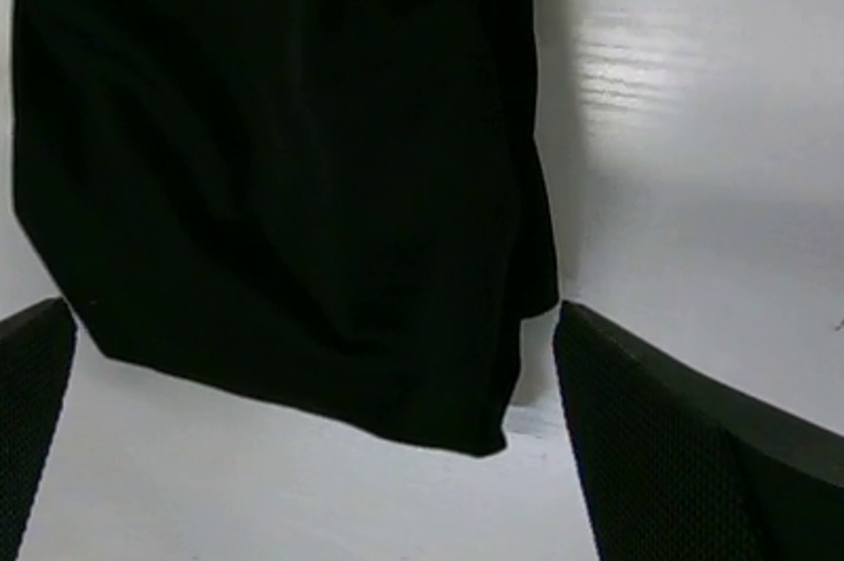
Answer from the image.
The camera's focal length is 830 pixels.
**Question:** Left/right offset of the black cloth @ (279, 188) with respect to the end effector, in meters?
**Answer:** 0.017 m left.

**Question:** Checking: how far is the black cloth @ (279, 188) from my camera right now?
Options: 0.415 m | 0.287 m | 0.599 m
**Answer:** 0.287 m

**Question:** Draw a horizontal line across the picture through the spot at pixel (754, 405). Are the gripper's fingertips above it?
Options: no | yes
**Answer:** yes

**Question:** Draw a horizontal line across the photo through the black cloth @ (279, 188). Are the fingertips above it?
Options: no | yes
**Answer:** no

